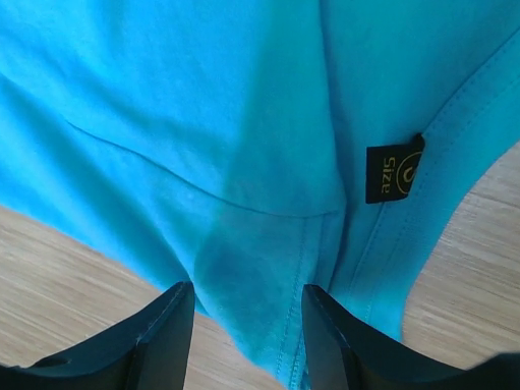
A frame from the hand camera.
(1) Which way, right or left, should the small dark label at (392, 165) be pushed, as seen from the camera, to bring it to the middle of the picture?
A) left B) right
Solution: A)
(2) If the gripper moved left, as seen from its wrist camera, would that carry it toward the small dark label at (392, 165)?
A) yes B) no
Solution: B)
